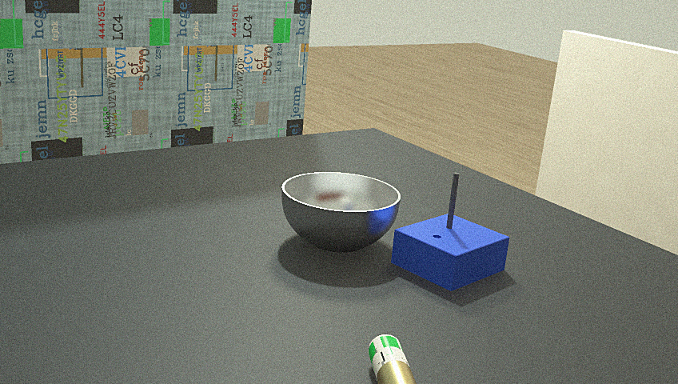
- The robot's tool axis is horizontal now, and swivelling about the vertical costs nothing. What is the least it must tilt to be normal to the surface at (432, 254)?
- 0 degrees
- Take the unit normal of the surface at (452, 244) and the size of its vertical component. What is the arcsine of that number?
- 90 degrees
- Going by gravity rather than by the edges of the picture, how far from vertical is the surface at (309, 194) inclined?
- 16 degrees
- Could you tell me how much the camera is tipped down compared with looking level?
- 19 degrees
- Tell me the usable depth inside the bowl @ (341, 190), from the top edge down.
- 0.038 m
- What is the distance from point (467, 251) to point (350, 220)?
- 0.082 m
